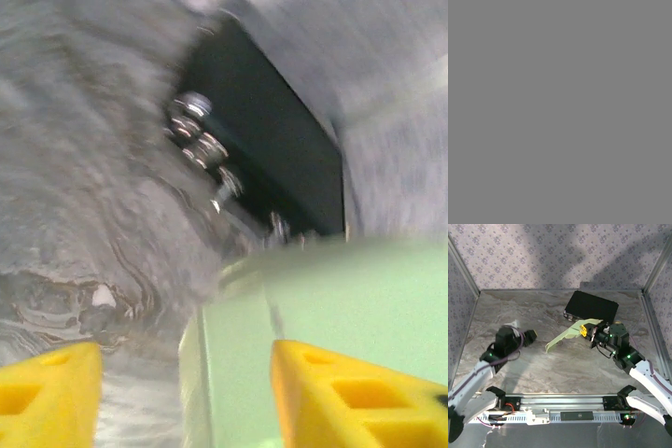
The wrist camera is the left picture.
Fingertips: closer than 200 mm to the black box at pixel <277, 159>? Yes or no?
No
